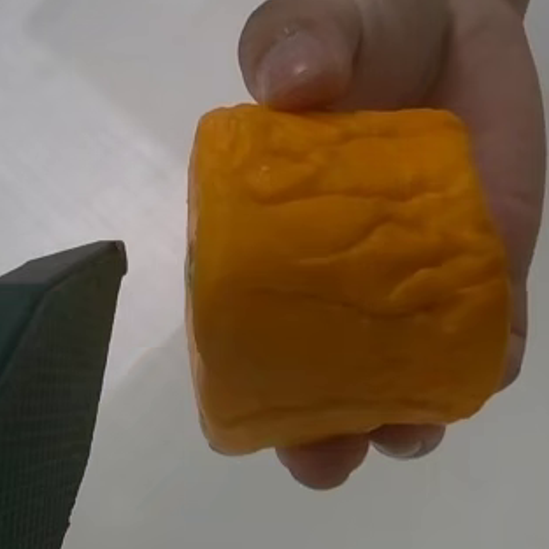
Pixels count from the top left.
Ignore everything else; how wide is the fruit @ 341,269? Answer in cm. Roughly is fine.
Approximately 5 centimetres.
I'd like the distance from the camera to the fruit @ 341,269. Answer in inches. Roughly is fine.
Approximately 4 inches.
